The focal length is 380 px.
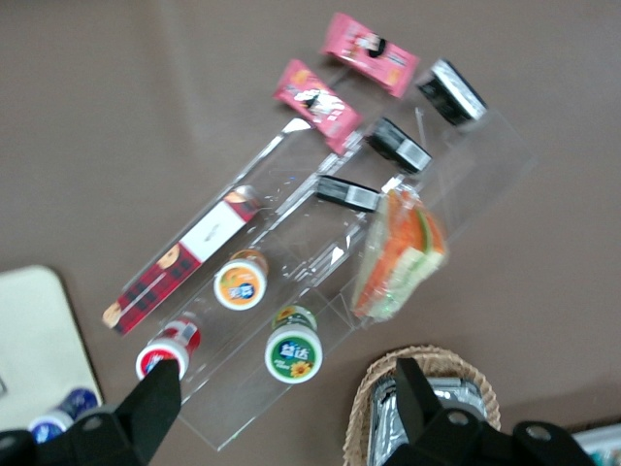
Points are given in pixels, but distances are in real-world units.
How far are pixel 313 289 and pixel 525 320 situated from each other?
0.353 metres

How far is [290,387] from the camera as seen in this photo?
607mm

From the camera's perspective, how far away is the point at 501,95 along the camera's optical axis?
0.560 metres

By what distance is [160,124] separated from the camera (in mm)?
548

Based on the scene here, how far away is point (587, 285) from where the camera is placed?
0.607 metres

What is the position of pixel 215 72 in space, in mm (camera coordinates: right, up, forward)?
(-144, 235, 542)

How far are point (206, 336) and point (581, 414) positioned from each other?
64.9cm

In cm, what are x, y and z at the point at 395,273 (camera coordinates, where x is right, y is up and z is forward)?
(7.7, -3.8, 35.5)

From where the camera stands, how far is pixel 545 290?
605 mm

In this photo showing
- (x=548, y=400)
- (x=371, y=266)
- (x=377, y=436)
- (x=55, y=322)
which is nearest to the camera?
(x=371, y=266)

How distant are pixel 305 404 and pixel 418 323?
22.9 cm

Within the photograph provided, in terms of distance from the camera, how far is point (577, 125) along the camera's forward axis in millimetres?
571

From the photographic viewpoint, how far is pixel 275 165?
0.563 metres

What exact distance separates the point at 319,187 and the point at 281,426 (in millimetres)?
423

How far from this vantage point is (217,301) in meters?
0.583

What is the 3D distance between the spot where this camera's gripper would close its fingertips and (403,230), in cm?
21.8

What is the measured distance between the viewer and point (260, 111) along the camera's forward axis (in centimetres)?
55.1

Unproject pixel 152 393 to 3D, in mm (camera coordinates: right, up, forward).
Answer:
(-51, -50, 116)

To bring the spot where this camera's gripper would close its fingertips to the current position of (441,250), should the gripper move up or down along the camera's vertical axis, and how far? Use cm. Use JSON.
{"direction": "up", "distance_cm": 3.8}

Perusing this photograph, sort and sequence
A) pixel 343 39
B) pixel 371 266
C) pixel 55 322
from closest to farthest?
pixel 371 266 < pixel 343 39 < pixel 55 322

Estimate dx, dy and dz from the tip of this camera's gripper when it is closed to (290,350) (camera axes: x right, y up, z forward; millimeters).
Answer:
(-13, -59, 204)

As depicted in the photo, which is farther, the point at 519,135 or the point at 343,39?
the point at 519,135

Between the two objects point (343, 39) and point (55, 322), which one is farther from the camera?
point (55, 322)

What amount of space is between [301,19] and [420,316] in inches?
19.20

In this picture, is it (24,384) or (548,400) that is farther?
(548,400)

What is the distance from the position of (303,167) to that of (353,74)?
155mm

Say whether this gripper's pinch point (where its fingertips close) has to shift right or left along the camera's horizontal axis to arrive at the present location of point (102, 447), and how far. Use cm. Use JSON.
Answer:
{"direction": "left", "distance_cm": 3.8}
